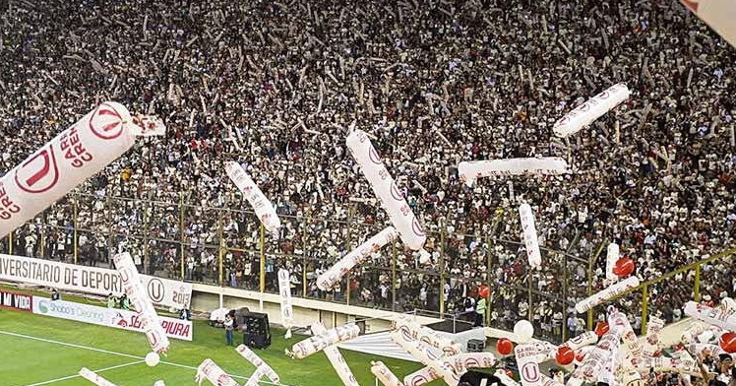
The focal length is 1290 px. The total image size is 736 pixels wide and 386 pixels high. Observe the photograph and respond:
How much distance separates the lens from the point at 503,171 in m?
19.4

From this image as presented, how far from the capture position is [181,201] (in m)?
33.8

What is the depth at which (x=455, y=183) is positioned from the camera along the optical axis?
30529 mm

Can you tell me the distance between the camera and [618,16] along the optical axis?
120 ft

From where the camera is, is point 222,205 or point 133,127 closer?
point 133,127

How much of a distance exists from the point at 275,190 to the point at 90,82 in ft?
42.8

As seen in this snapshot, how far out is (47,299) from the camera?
3469 cm

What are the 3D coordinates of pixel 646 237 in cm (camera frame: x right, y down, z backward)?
(546, 88, -2561)

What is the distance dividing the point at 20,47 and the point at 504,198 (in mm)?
25278

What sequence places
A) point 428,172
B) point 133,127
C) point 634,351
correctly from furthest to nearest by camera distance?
point 428,172 → point 634,351 → point 133,127

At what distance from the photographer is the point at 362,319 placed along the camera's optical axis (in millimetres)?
29817

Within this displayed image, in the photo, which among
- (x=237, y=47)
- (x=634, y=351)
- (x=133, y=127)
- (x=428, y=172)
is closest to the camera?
(x=133, y=127)

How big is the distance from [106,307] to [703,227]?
52.7 feet

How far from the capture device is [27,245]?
3630cm

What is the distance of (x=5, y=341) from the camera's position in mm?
31817

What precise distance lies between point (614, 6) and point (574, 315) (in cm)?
1429

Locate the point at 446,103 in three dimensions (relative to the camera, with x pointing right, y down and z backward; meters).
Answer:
(2.11, -2.41, -35.04)

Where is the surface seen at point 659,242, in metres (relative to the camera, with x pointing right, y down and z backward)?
(5.70, 0.97, -25.56)

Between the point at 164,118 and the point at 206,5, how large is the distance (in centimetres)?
845

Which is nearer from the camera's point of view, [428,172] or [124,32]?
[428,172]

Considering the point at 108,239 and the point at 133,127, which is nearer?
the point at 133,127

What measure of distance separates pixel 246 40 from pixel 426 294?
16.3 metres

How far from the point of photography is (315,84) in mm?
38374
